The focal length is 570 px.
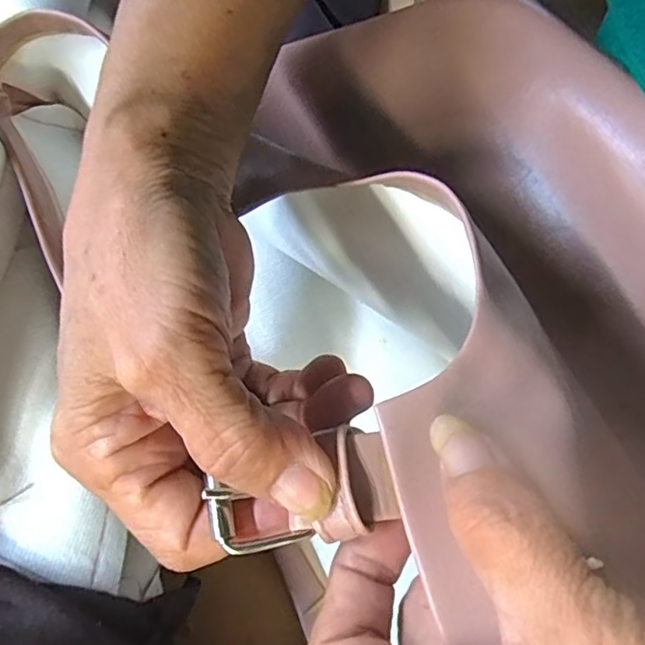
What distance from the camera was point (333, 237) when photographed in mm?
225

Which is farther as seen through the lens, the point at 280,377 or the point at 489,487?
the point at 280,377

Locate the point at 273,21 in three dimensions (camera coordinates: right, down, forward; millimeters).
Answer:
(-16, -98, 177)

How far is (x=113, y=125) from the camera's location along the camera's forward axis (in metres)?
0.14

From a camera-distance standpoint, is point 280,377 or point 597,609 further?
point 280,377

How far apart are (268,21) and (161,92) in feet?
0.17

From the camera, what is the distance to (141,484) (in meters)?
0.14

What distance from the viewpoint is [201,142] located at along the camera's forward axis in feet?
0.51

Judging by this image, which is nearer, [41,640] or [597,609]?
[597,609]

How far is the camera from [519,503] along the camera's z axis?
0.12 metres

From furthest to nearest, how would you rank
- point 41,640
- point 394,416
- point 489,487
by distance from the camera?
point 41,640 → point 394,416 → point 489,487

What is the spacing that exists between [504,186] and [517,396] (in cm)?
14.5

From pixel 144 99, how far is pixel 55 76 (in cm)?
11.1

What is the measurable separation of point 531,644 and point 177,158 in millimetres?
129

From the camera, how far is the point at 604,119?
236 millimetres

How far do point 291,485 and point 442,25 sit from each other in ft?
0.78

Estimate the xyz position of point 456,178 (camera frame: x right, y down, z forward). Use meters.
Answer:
(0.061, -0.068, 0.267)

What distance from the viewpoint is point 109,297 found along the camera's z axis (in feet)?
0.41

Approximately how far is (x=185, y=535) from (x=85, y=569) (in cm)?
6.5

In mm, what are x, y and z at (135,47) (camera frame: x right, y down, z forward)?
(-52, -77, 151)

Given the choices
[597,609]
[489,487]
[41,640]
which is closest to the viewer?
[597,609]

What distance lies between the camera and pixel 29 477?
0.18 meters

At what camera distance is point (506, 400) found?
5.78 inches
